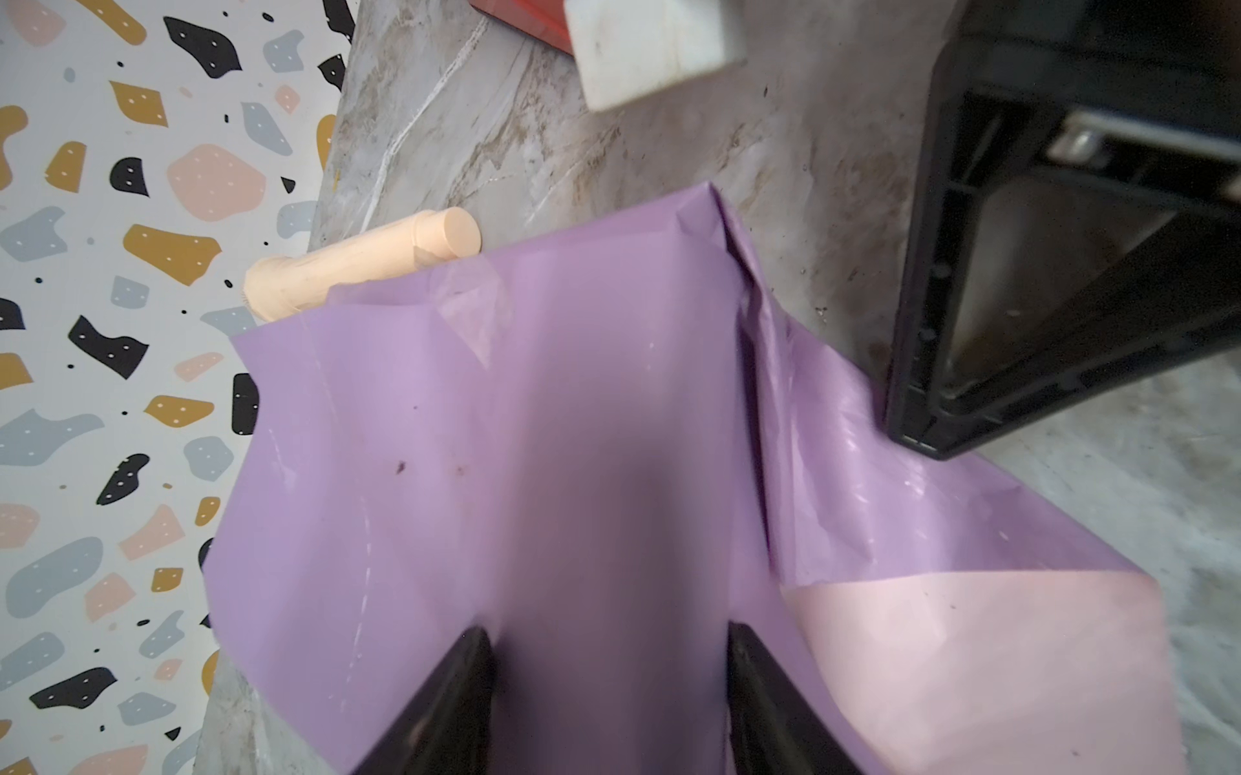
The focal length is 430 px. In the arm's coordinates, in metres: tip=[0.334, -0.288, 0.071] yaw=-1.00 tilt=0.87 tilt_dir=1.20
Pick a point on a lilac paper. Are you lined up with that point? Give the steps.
Lilac paper: at (537, 415)
Going straight down, the gripper lands at: (607, 661)
Error right in the image ≈ -0.005 m
Error up in the image ≈ 0.048 m
Image right, in the arm's axes = (cos(yaw), sin(yaw)) = (cos(-1.00), sin(-1.00)) = (0.540, -0.841)
Image up, in the arm's axes = (-sin(yaw), cos(yaw)) = (0.841, 0.540)
Move = error right × image right + error up × image up = -0.005 × (0.540, -0.841) + 0.048 × (0.841, 0.540) = (0.038, 0.030) m
Target = tip + move = (0.334, -0.288) + (0.038, 0.030) = (0.372, -0.258) m
Length of the move = √(0.038² + 0.030²) = 0.048 m
Lined up (within 0.02 m)? 0.048 ≥ 0.02, so no
